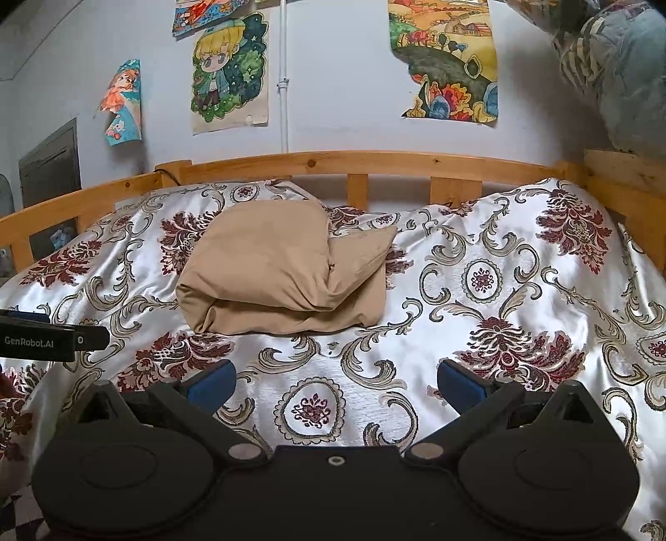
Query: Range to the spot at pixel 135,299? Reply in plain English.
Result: Close to 0.402 m.
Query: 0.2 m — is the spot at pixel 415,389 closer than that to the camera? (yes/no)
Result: No.
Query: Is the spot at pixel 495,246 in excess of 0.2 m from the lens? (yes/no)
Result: Yes.
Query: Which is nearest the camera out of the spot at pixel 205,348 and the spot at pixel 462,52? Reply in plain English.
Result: The spot at pixel 205,348 is closer.
